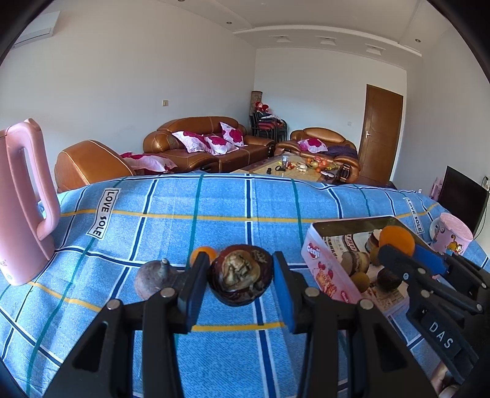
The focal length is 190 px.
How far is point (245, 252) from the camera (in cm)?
10.8
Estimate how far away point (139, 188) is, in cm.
27.6
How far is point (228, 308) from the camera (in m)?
0.167
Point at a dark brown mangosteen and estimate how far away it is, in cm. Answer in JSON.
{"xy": [240, 277], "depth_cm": 9.9}
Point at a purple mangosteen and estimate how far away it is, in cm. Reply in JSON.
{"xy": [155, 277], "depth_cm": 14.3}
